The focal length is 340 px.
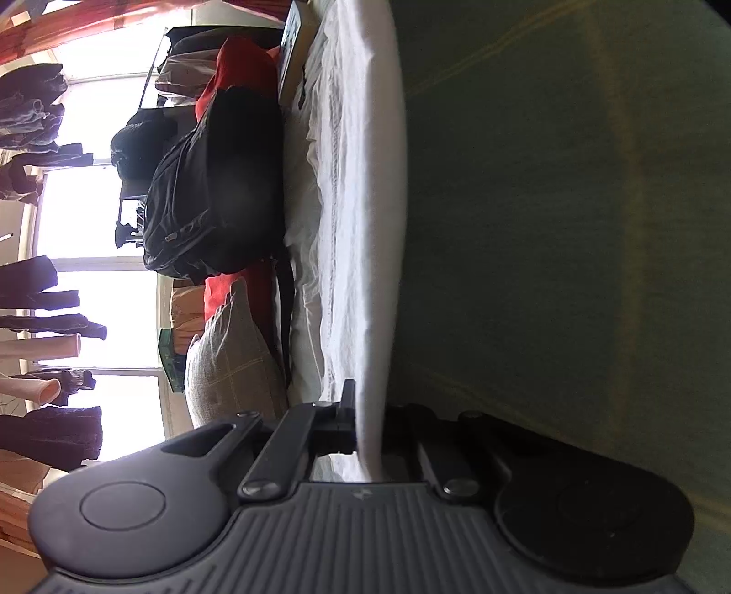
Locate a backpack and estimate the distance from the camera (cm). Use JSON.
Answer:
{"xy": [214, 196], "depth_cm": 46.4}

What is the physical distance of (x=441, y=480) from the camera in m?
0.06

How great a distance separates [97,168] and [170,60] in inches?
46.30

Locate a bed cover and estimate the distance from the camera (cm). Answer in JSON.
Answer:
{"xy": [571, 228], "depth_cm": 8.3}

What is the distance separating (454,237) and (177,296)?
5.867 ft

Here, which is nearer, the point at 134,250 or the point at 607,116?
the point at 607,116

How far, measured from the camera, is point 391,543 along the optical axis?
0.151 feet

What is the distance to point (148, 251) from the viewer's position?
60.6 centimetres

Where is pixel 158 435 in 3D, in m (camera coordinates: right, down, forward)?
(-1.550, 0.965, 2.132)

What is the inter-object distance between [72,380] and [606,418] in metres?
2.44

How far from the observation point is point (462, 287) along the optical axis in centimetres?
13.0

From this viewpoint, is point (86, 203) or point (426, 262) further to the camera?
point (86, 203)

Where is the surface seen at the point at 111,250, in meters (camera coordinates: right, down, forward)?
(-1.847, -0.430, 1.989)

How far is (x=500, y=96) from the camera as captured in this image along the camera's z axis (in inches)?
3.97

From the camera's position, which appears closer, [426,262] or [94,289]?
[426,262]

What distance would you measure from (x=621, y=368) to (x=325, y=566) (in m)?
0.08

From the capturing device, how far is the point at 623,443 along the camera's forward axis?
66 millimetres

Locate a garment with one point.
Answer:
(365,228)

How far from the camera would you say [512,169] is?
101mm

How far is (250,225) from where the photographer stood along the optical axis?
50.8 cm
